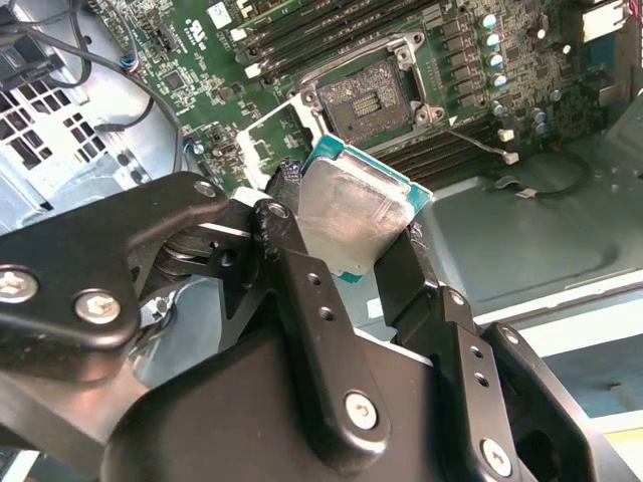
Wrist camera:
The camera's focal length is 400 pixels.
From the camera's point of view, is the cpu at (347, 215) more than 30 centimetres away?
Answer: No.
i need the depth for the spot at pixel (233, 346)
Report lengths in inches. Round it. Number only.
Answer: 3
